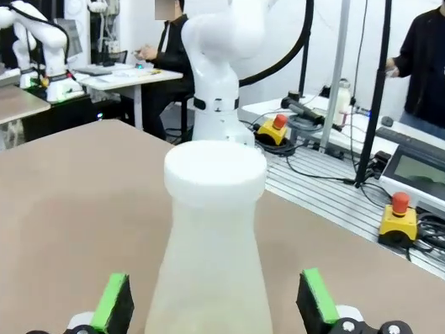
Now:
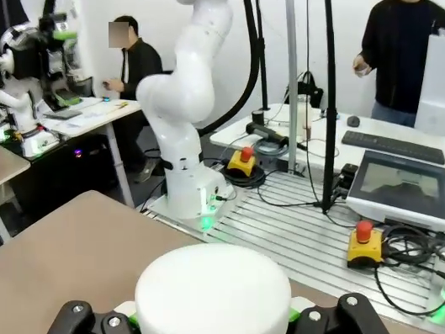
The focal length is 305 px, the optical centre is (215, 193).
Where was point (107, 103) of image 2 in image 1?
[140, 69]
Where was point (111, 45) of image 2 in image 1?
[156, 15]
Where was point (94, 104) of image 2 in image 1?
[126, 69]
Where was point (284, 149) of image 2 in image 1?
[318, 127]
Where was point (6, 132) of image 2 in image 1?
[32, 80]
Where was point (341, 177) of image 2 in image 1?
[375, 161]
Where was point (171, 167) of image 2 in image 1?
[203, 107]
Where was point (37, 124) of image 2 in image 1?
[66, 71]
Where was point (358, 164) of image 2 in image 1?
[392, 153]
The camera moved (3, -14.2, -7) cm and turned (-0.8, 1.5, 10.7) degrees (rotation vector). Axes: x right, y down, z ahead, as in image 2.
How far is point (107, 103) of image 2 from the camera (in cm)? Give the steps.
Same point in image 1: (140, 69)
Lens distortion: too large to triangulate
Depth by eye ≈ 213.1 cm
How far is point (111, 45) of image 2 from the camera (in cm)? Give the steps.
Same point in image 1: (156, 15)
Lens distortion: too large to triangulate
Depth by eye ≈ 225.1 cm
